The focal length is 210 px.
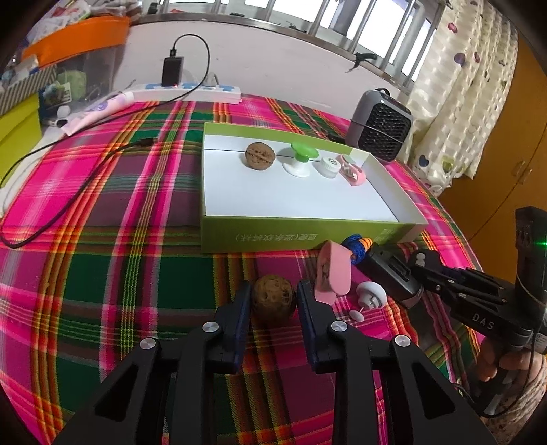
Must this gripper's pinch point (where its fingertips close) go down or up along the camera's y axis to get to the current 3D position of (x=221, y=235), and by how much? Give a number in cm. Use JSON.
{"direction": "up", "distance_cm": 3.3}

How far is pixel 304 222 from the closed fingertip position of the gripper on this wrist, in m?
0.047

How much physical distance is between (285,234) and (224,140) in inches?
5.79

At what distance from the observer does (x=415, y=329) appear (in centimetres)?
14.3

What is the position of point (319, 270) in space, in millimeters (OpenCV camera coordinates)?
(33, 28, 148)

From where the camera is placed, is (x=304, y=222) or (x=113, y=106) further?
(x=113, y=106)

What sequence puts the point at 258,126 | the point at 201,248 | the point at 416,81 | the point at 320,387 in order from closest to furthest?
the point at 320,387 → the point at 201,248 → the point at 258,126 → the point at 416,81

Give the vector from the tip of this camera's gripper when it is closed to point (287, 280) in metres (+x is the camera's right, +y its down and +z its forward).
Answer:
(0.008, -0.008, -0.015)

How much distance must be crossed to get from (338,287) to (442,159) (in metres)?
0.882

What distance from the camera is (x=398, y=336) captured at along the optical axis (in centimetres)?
6.5

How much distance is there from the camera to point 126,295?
0.103 m

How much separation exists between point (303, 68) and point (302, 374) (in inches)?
26.19

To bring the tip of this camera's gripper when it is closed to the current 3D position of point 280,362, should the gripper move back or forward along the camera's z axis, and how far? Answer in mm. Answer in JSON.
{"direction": "back", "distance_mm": 24}

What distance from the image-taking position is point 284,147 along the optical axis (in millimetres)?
246

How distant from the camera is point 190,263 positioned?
0.132 m

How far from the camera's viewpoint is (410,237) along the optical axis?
206 mm

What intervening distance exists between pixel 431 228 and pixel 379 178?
0.414 feet

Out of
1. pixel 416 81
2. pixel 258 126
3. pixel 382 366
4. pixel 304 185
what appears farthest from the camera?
pixel 416 81

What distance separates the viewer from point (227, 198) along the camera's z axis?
17.9 cm

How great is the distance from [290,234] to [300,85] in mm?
569

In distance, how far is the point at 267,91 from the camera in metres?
0.506

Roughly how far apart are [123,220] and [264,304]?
12.7 cm

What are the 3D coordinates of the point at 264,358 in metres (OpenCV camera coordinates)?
(-0.005, 0.073, 0.106)

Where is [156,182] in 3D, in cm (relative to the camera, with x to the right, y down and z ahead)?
(-10.8, -4.6, 16.9)

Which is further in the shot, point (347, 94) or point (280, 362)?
point (347, 94)

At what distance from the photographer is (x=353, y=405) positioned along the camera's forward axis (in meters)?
0.039

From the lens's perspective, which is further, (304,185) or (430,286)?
(304,185)
